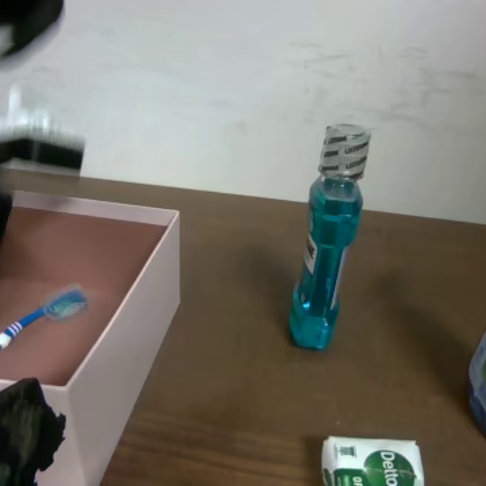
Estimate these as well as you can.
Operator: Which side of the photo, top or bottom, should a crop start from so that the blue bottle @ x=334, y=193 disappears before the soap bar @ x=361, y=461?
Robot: top
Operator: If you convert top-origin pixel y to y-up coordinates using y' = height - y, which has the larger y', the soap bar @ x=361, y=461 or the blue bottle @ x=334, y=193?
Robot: the blue bottle
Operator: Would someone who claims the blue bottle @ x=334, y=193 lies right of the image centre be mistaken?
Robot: no
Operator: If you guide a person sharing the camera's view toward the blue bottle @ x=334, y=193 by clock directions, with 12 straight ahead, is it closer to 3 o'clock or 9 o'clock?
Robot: 3 o'clock
